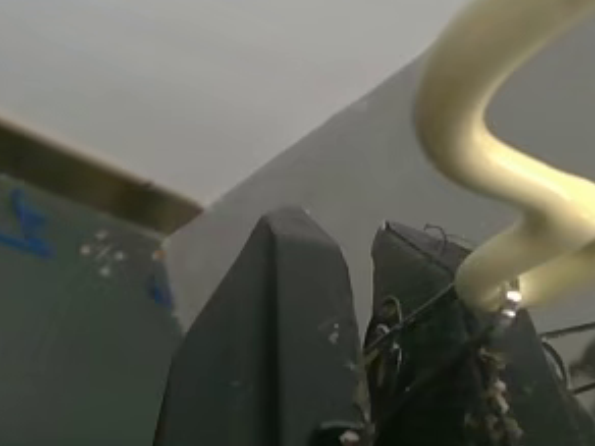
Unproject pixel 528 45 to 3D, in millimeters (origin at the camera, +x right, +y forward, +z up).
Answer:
(19, 65, 14)

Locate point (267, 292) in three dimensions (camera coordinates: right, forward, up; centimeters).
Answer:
(-0.3, 7.4, -0.6)

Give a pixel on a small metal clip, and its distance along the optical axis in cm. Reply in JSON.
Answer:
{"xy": [512, 298], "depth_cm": 7.7}

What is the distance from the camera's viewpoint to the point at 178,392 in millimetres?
75

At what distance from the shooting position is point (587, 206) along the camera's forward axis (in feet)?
0.24

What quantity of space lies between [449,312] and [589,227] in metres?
0.01

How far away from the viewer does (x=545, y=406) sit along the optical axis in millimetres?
68

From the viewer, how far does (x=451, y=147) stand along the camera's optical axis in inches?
2.73

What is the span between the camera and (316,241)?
0.08m

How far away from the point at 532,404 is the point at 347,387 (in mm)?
16

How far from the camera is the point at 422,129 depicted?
0.07 metres

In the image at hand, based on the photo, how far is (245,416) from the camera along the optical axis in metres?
0.06

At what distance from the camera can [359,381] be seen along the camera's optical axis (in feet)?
0.22
